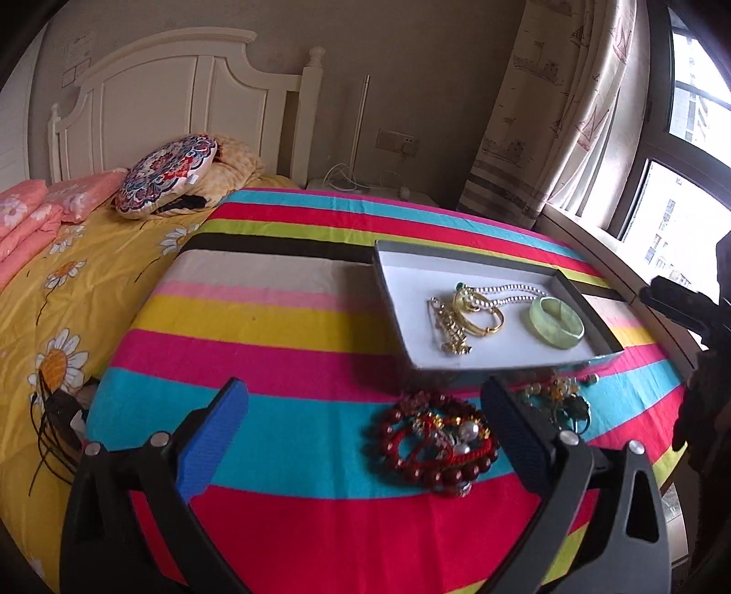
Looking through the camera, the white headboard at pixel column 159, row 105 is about 28.2 inches away.
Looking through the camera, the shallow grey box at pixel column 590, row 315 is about 11.4 inches away.
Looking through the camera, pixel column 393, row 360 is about 8.4 inches away.
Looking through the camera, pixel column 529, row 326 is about 10.9 inches away.
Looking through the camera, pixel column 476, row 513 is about 4.9 inches away.
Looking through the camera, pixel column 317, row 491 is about 5.1 inches away.
